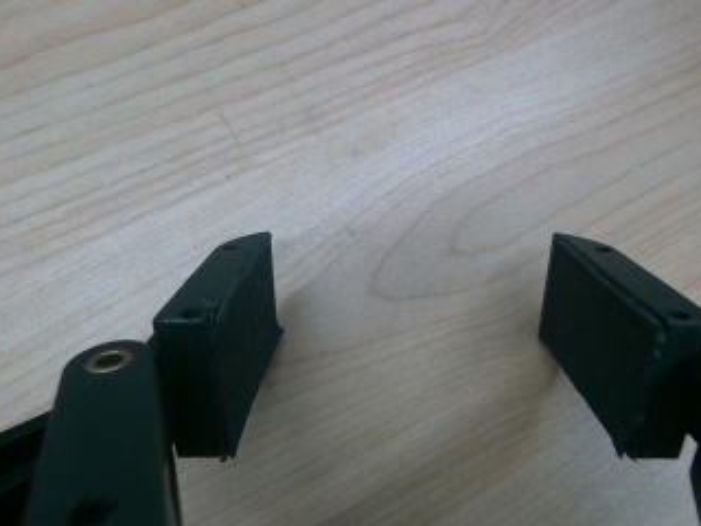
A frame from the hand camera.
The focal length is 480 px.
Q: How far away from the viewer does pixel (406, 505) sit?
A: I'd say 9.3 cm.
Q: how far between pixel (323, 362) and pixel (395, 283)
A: ~2.4 cm
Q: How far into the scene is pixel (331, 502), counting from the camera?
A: The depth is 9.4 cm.
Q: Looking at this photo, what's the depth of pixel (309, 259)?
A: Estimated at 11.4 cm.
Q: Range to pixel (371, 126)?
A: 12.9 cm from the camera.
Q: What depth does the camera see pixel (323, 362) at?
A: Around 10.5 cm.
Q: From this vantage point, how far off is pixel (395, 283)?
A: The depth is 11.1 cm.
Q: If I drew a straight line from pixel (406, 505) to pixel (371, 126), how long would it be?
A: Just about 9.2 cm.
